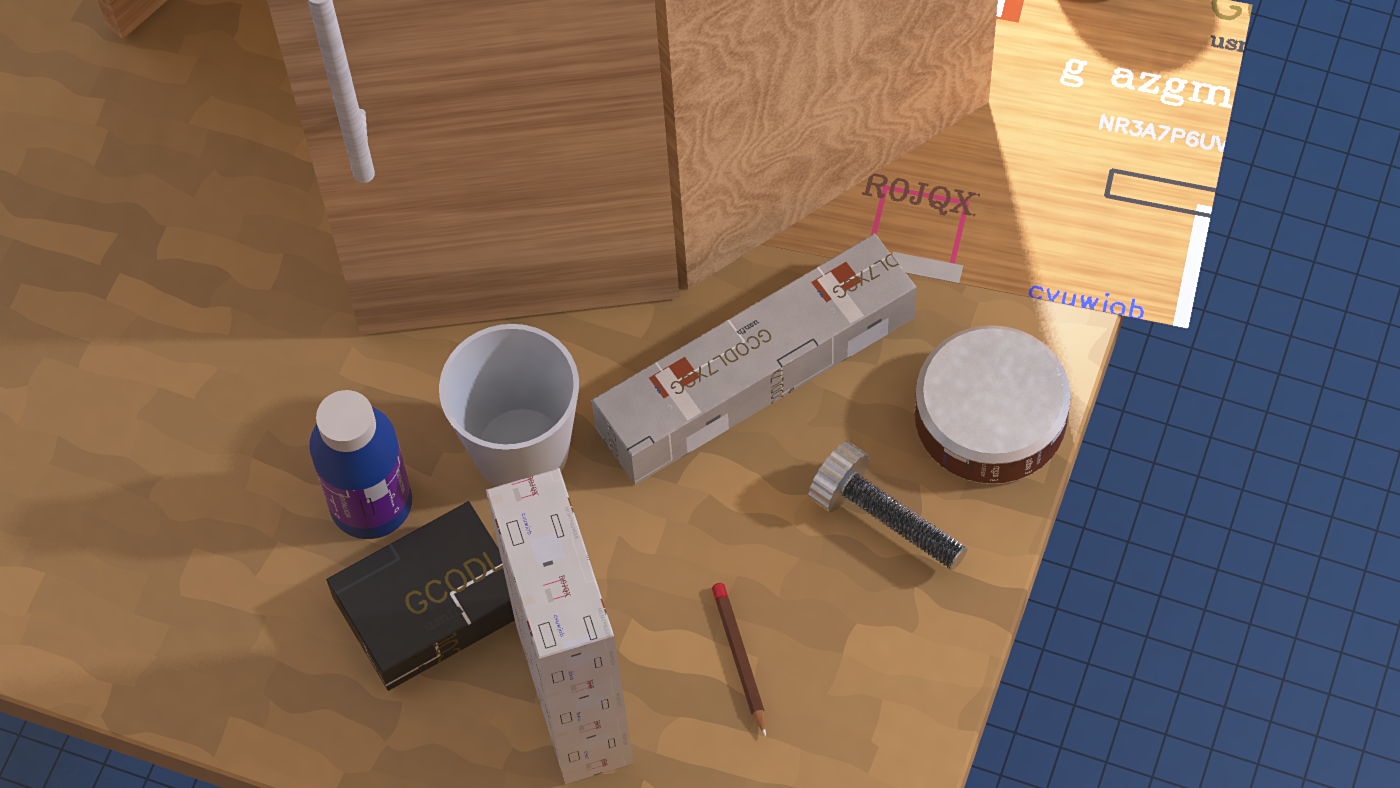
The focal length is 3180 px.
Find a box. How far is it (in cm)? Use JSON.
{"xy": [425, 595], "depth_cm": 171.1}
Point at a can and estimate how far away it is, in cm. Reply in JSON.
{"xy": [992, 404], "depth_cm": 174.3}
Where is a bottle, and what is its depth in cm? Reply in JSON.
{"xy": [360, 466], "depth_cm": 168.5}
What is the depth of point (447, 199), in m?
1.688
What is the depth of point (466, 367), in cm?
173.2
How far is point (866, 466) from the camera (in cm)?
175.3
